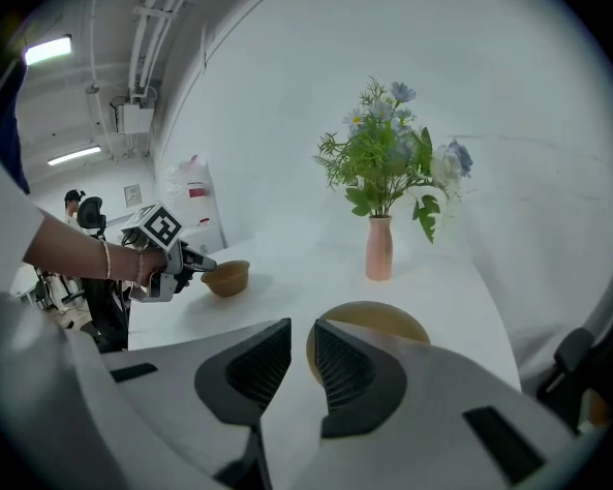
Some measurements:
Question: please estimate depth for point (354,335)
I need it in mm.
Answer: 88mm

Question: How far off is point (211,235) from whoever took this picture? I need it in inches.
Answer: 40.4in

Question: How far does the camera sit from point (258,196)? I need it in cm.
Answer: 71.3cm

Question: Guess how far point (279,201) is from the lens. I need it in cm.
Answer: 64.1cm

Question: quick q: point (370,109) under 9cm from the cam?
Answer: No

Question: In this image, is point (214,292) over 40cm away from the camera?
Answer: No

